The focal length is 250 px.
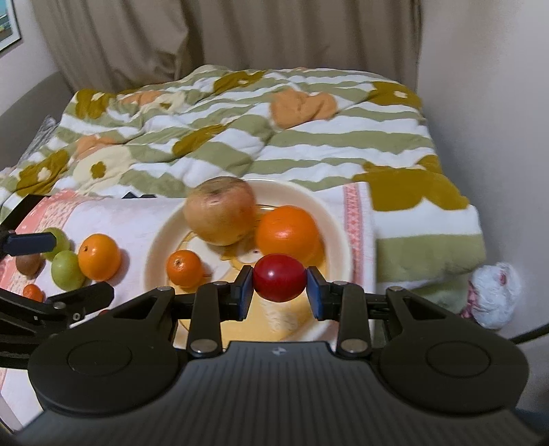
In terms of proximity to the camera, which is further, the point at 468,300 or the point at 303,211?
the point at 468,300

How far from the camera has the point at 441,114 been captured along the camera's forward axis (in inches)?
30.49

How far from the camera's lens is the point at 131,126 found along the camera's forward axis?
0.87 metres

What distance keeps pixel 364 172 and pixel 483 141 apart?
0.41 meters

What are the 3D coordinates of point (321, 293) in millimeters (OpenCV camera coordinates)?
(18, 34, 103)

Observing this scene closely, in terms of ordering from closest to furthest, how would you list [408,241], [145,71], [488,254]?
1. [408,241]
2. [488,254]
3. [145,71]

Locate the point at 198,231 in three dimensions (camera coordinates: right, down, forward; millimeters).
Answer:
(-74, 19, 233)

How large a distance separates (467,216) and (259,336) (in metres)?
0.38

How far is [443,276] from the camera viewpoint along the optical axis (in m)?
0.36

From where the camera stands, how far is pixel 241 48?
1147 millimetres

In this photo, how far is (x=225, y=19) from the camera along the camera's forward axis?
39.13 inches

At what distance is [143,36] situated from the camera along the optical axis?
38.46 inches

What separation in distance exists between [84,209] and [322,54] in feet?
4.03

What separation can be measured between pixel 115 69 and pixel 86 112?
1.386ft

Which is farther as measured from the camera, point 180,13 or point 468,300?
point 180,13

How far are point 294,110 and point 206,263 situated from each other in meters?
0.62

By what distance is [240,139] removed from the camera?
66.1cm

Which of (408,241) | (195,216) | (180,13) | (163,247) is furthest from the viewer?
(180,13)

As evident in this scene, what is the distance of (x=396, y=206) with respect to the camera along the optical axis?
39.4cm

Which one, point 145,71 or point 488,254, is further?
point 145,71

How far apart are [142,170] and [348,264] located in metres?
0.70

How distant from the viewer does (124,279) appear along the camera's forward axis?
25.6cm

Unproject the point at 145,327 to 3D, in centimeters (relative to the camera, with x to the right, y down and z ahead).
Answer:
(-3.7, 3.3, 6.0)
